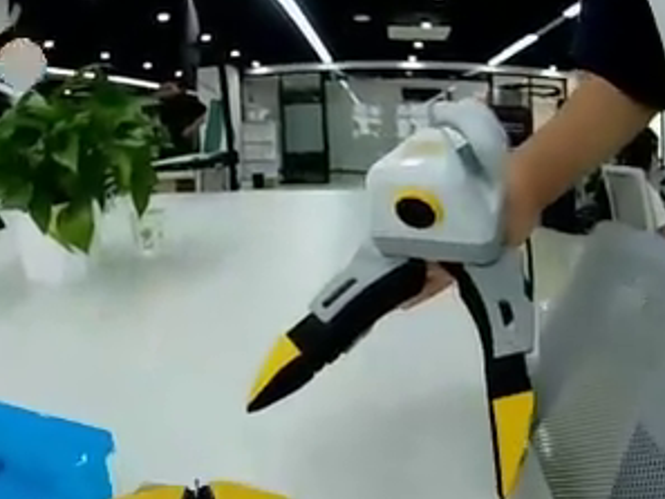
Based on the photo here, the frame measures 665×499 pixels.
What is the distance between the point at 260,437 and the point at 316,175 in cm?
570.8

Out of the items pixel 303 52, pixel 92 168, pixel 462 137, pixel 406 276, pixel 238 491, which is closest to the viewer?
pixel 238 491

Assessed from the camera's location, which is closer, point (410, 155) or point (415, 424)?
point (410, 155)

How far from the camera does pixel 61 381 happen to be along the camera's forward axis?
0.361 metres

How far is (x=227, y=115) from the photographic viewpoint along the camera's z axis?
2056mm

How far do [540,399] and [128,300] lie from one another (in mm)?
504

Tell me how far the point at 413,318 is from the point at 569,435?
10.23 inches

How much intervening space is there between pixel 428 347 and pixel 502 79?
6.196 m

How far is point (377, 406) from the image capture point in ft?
1.190

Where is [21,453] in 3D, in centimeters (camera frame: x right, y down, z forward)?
(-18.7, 13.1, 22.8)

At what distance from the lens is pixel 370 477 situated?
0.277 metres

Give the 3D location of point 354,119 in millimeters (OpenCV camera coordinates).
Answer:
(333, -1609, 5803)

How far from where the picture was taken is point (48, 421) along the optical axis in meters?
0.223

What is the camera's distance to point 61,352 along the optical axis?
16.37 inches

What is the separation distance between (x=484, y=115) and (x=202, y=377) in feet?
1.025

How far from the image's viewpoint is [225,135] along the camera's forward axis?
2.073 meters

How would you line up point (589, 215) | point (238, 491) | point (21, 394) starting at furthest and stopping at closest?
point (589, 215)
point (21, 394)
point (238, 491)

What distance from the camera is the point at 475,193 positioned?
24.0 centimetres

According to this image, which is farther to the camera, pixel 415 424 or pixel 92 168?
pixel 92 168

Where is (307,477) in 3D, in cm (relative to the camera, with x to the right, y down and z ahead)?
(-0.9, 14.3, 27.5)

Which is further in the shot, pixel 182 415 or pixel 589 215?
pixel 589 215

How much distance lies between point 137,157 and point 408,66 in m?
5.712

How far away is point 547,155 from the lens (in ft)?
0.967
